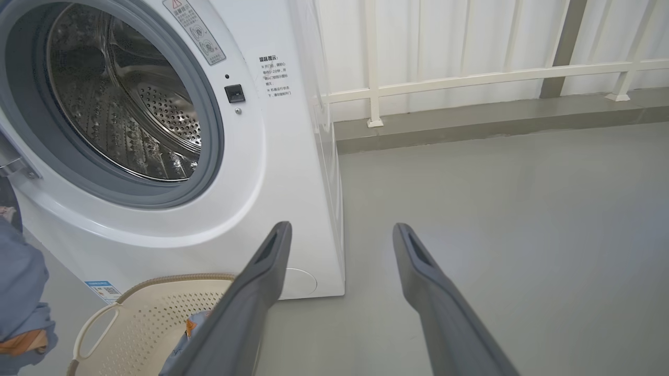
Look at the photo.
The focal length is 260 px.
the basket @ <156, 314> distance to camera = 50.1cm
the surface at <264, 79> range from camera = 28.8cm
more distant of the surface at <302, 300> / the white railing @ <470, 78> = the white railing @ <470, 78>
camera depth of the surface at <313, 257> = 44.9cm
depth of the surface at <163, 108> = 65.4cm
